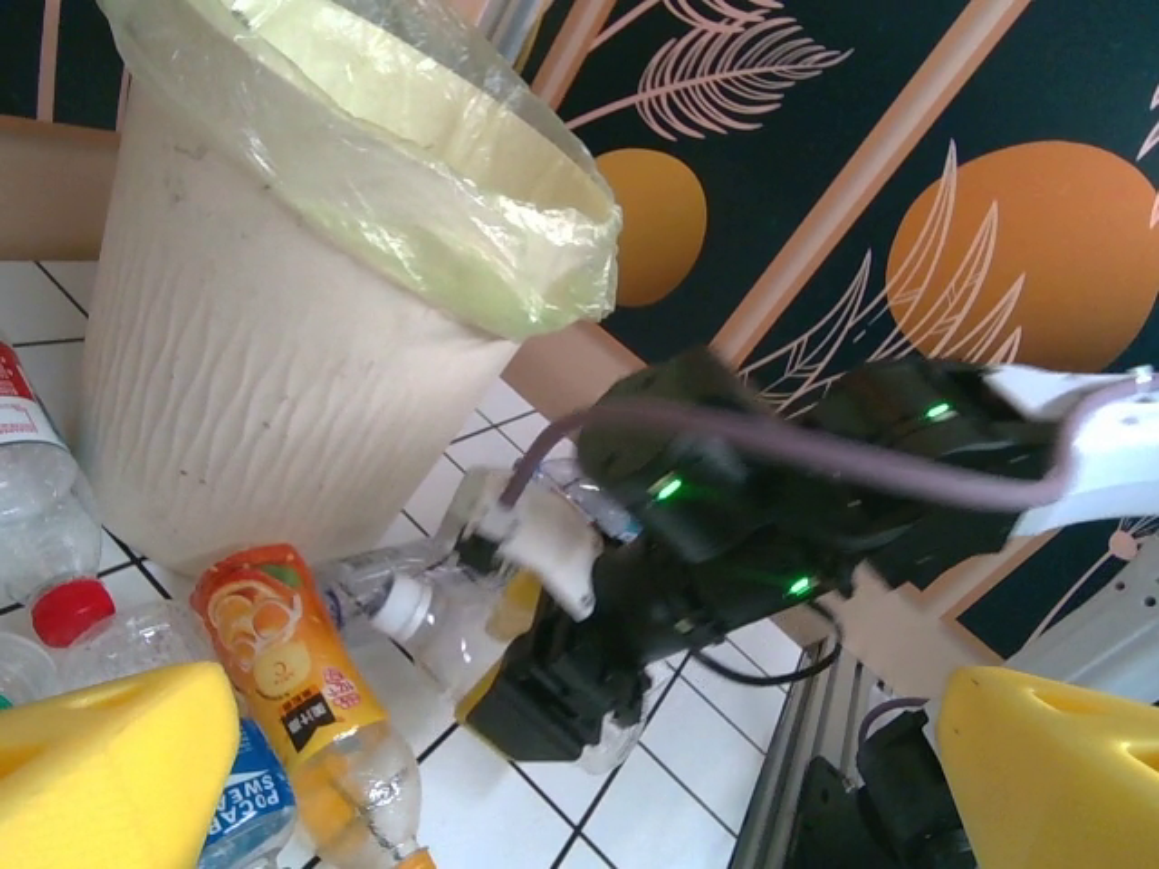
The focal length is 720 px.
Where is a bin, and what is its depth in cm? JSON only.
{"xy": [352, 212], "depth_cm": 29.9}
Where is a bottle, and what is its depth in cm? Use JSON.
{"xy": [352, 768], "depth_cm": 34.7}
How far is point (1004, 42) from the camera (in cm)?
63.8
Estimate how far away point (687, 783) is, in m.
0.530
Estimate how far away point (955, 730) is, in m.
0.091
